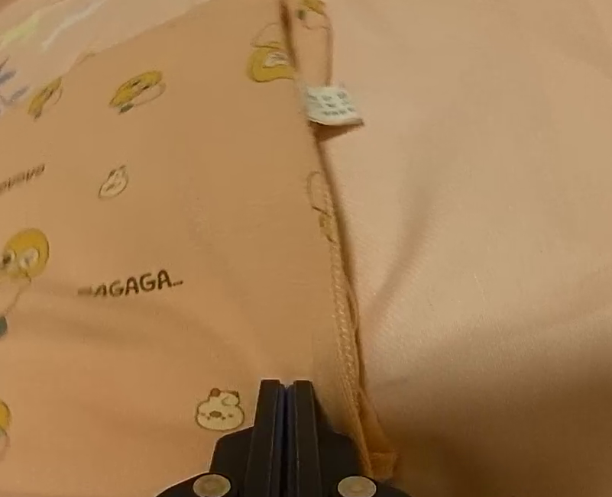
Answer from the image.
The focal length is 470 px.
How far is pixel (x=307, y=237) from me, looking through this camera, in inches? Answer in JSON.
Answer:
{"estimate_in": 4.8}
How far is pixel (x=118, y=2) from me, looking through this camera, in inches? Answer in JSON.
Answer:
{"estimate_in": 12.4}
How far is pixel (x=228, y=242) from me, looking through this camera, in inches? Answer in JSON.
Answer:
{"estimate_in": 5.0}
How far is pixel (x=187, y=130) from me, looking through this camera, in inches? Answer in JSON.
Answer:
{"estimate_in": 6.0}
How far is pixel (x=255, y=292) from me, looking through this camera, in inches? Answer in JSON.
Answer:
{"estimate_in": 4.7}
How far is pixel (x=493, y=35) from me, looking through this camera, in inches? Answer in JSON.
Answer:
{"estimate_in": 6.5}
